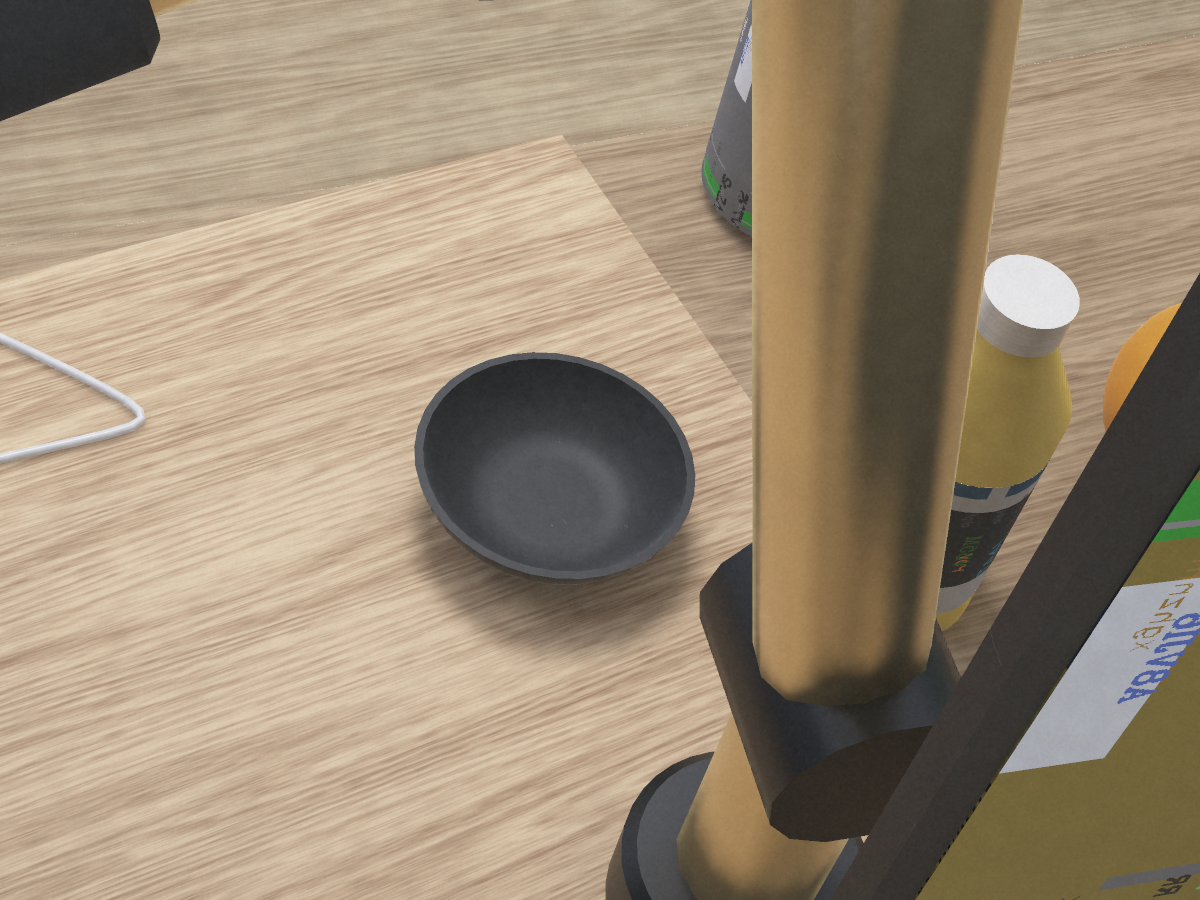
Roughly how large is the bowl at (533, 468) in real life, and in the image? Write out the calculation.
True span ≈ 9.6 cm
Endpoints: (416, 468), (693, 468)
Apparent span = 693 − 416 = 277 px
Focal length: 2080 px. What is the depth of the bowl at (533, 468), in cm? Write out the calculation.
Distance = focal length × true span ÷ apparent span = 2080 × 9.6 ÷ 277 = 72.1 cm
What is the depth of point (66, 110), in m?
1.73
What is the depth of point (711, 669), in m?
0.70
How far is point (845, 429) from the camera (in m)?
0.41
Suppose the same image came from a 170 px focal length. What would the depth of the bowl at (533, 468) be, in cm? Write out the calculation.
Distance = focal length × true span ÷ apparent span = 170 × 9.6 ÷ 277 = 5.9 cm
